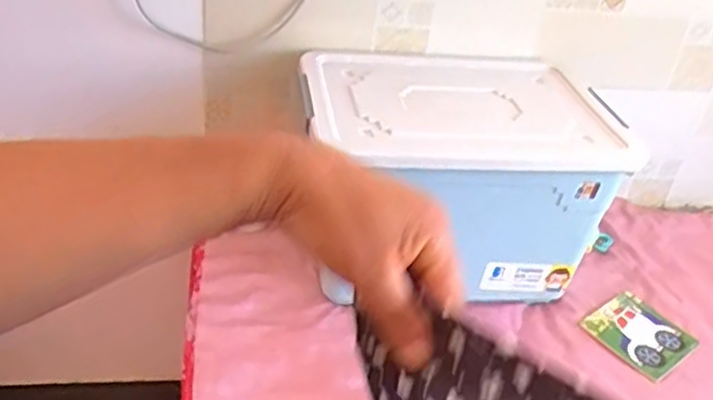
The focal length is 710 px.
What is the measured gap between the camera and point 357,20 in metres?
1.25

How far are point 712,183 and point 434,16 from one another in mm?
746

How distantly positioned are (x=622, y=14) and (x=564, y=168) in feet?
1.43

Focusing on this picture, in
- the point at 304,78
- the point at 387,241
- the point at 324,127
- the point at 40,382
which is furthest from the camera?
the point at 40,382

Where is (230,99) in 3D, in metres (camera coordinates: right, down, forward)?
(-0.227, -0.180, 1.281)

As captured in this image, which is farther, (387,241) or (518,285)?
(518,285)

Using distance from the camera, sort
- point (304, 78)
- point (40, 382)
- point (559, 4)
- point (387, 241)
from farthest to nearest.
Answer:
point (40, 382), point (559, 4), point (304, 78), point (387, 241)

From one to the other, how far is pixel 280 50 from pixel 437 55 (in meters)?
0.29

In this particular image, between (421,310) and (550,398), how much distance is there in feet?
0.23

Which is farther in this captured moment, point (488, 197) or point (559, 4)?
point (559, 4)

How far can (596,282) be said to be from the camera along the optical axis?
1.28 meters

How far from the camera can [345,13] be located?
48.78 inches

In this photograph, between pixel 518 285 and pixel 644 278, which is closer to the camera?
pixel 518 285

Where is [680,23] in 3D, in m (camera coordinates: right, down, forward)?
(0.615, -0.335, 1.353)

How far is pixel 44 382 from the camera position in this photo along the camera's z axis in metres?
1.58

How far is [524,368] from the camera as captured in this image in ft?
0.99

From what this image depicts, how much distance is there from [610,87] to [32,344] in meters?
1.28

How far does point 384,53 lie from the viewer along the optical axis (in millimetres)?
1290

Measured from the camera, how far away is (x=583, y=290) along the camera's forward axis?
4.110 feet

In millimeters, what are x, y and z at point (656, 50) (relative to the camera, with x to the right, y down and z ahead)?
(576, -287, 1372)

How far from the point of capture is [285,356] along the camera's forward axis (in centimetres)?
106.1

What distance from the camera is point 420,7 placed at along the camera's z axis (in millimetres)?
1257

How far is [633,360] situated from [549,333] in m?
0.13
